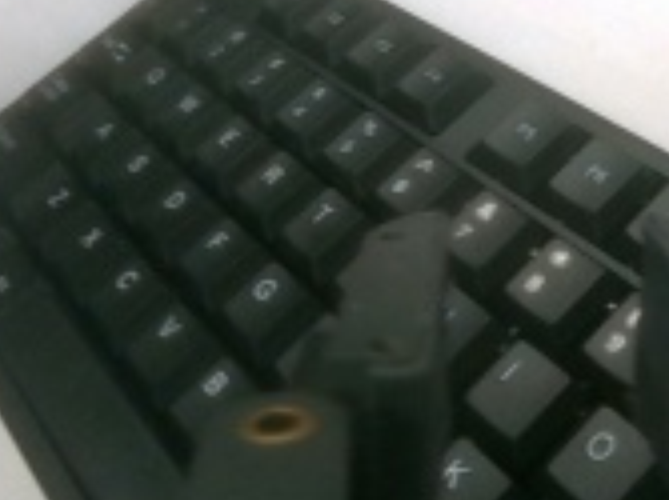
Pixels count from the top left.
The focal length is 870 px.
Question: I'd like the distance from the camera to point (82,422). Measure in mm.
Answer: 178 mm

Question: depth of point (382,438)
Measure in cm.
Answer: 7.2 cm

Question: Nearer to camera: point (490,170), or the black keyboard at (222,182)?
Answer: point (490,170)

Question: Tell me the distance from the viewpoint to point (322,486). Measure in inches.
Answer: 2.5 in

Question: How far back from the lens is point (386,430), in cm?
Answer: 7.2 cm

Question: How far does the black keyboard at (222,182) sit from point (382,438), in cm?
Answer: 13.5 cm

